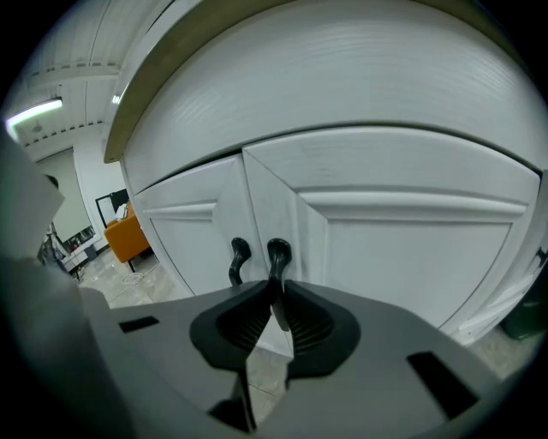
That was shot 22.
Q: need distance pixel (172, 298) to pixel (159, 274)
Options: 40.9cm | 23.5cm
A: 40.9cm
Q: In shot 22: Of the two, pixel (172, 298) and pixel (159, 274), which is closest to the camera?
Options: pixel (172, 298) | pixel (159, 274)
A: pixel (172, 298)
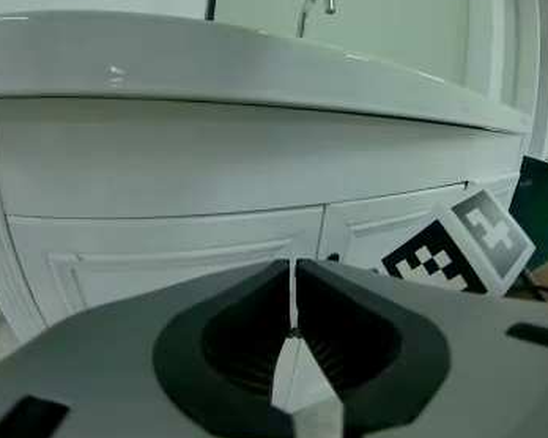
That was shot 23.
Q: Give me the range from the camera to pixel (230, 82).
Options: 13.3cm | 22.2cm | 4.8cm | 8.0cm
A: 13.3cm
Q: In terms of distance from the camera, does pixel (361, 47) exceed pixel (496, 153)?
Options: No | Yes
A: Yes
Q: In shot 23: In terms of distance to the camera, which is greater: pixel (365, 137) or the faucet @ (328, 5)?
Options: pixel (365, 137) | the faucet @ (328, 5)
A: the faucet @ (328, 5)
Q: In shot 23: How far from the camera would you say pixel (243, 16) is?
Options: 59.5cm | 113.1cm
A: 59.5cm
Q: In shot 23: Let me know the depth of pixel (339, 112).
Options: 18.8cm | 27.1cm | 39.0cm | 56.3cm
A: 18.8cm
